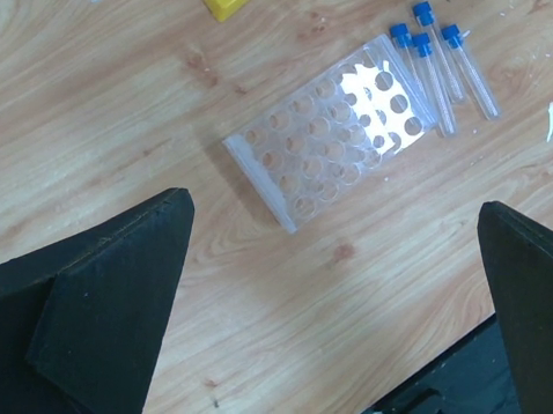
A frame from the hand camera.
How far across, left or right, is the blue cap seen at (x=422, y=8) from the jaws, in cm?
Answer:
Maybe 6.3 cm to the right.
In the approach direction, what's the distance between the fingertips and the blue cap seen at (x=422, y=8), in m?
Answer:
That'd be 0.241 m.
